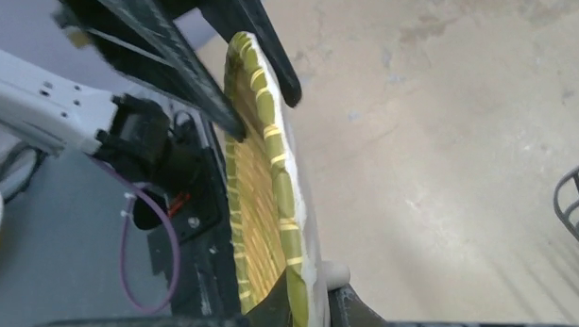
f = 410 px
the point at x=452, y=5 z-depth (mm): 510
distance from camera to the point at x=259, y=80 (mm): 113
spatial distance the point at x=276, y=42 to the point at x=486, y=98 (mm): 347
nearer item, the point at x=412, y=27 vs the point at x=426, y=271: point at x=426, y=271
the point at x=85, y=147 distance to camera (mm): 470
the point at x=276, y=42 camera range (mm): 159
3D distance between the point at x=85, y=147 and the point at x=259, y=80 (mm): 416
